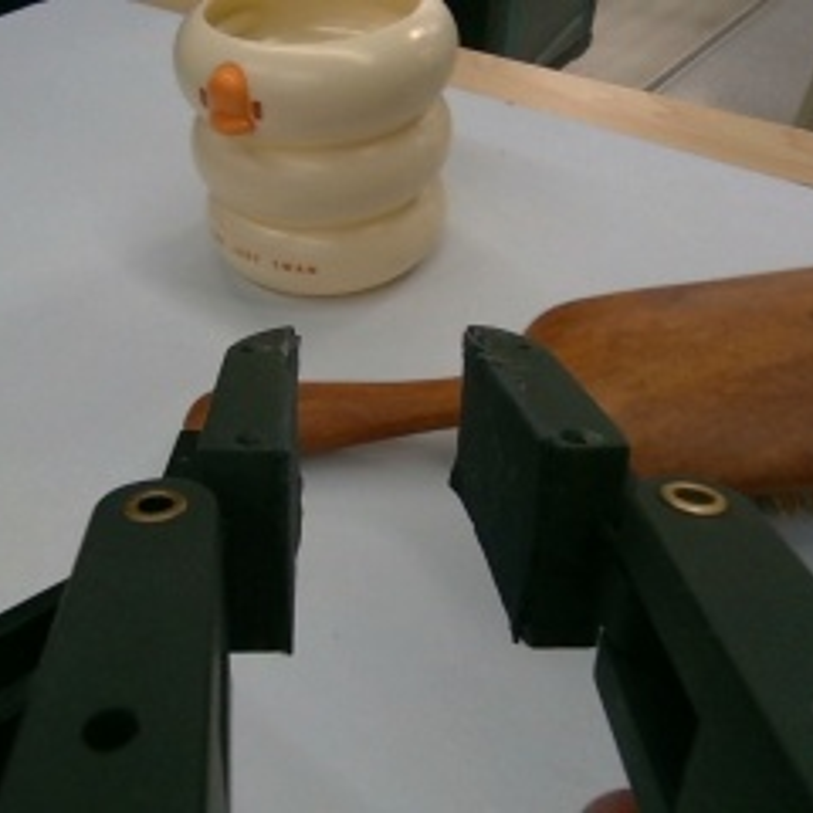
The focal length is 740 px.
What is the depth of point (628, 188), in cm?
35.1
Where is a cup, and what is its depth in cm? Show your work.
Pixel: (320, 143)
Edge pixels: (194, 149), (445, 149)
Size in the image = 445 − 194 = 251 px
Actual size ≈ 9.4 cm
Distance from the camera = focal length × actual size / size in the image = 740 × 9.4 / 251 = 27.7 cm
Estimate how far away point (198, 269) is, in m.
0.324
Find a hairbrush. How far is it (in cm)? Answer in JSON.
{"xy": [801, 381], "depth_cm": 19.4}
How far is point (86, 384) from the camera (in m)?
0.278
